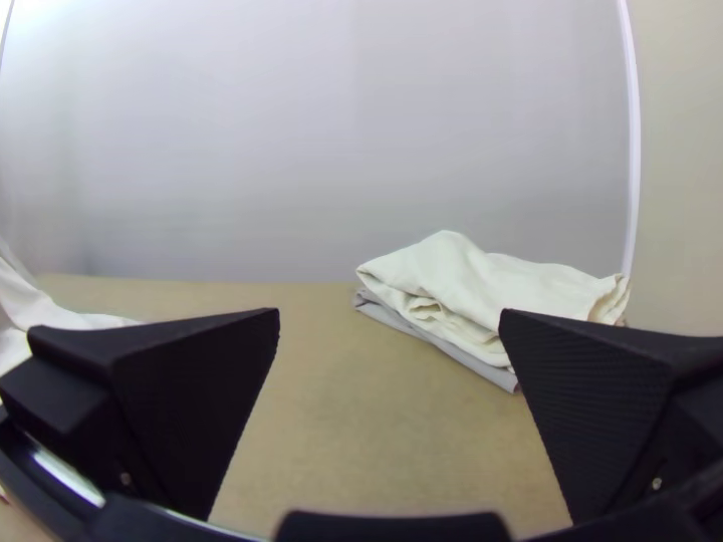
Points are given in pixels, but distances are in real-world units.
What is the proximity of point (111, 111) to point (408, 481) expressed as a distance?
0.902 m

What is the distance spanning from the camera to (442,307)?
1.144 feet

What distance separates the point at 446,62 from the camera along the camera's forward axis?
52.8 cm

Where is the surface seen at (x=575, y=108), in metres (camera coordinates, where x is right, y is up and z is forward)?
(0.420, 0.312, 0.527)

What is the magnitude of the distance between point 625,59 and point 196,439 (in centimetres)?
86.4

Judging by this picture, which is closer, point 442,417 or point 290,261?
point 442,417

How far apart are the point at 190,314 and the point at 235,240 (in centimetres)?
24.2

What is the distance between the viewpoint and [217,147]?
0.617 metres

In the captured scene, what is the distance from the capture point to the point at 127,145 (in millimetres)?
627

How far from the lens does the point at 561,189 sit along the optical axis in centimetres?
58.5

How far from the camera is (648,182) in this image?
52.2 centimetres

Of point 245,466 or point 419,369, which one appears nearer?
point 245,466

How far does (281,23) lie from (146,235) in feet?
1.809

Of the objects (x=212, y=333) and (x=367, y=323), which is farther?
(x=367, y=323)

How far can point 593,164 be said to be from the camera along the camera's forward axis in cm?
56.0

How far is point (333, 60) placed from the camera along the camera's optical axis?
0.544 meters

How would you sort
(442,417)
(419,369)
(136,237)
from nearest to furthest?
(442,417) → (419,369) → (136,237)

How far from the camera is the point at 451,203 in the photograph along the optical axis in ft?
2.017

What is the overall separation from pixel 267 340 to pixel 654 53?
809mm

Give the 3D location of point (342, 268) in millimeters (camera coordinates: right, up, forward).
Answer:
(-36, 5, 671)

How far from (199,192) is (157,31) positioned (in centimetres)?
39.8

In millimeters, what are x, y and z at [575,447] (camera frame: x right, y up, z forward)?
(48, -43, 61)

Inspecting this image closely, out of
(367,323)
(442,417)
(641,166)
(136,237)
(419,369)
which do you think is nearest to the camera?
(442,417)
